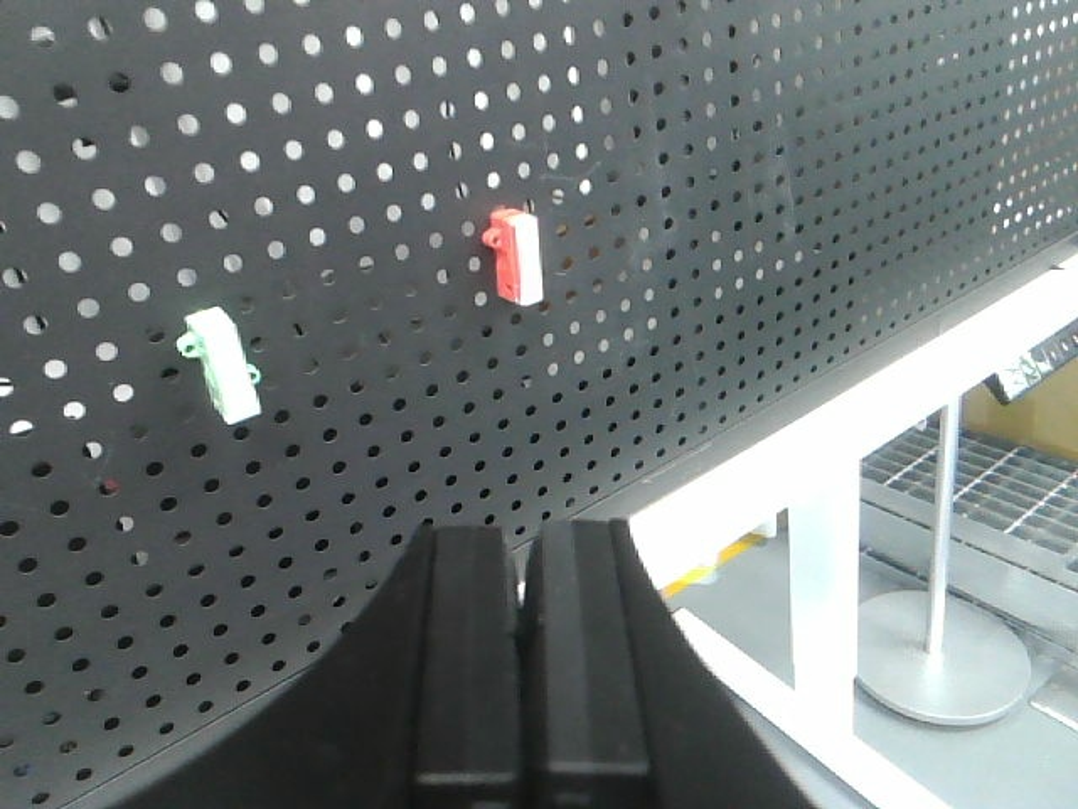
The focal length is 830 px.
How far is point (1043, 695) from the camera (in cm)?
127.1
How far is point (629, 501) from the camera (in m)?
0.461
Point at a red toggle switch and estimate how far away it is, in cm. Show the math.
Position in the image: (517, 253)
Edges: (507, 207), (516, 304)
Apparent span = sqrt((516 - 507)**2 + (304 - 207)**2) = 97 px
Actual span ~ 4.0 cm
Depth = focal length * actual span / apparent span = 830 * 4.0 / 97 = 34.2 cm
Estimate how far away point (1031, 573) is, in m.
1.300
